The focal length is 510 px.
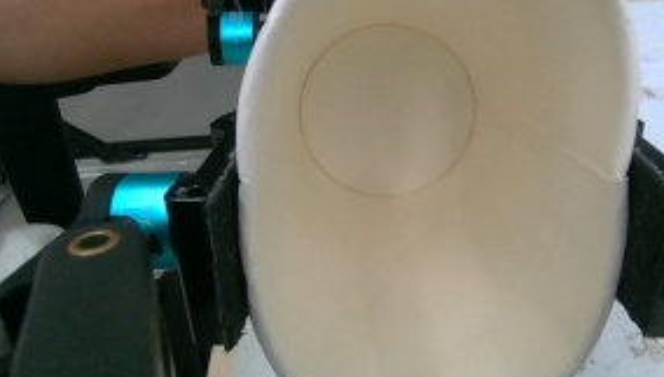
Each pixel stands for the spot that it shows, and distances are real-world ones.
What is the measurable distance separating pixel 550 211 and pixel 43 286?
3.33 inches

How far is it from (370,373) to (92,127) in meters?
1.84

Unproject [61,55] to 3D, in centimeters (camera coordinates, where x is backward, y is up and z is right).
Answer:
(-34.4, 8.7, -17.4)

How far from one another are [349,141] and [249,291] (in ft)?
0.21

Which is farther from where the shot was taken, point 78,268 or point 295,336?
point 295,336

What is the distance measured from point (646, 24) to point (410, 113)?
428 millimetres

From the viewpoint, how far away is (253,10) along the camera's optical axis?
6.48 inches

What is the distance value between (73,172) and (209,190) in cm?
48.4

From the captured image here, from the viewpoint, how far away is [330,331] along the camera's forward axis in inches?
3.80

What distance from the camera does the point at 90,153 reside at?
5.009ft

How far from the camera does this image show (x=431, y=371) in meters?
0.10

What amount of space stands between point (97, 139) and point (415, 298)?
1594 millimetres

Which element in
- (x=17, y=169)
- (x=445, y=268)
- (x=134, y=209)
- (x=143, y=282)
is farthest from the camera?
(x=17, y=169)

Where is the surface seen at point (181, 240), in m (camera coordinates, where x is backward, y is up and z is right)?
(-0.082, -0.008, -0.023)

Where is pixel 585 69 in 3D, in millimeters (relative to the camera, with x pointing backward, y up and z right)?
(-87, 22, 46)

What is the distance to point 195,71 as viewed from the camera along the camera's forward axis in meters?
2.04

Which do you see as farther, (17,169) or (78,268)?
(17,169)

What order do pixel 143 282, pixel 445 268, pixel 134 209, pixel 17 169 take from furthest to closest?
pixel 17 169 → pixel 445 268 → pixel 134 209 → pixel 143 282

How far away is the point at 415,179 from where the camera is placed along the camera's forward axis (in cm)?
14.7

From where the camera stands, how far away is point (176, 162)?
152.1 centimetres

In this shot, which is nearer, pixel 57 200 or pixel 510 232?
pixel 510 232

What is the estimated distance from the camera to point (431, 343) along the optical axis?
101mm

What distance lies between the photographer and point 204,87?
6.253 ft
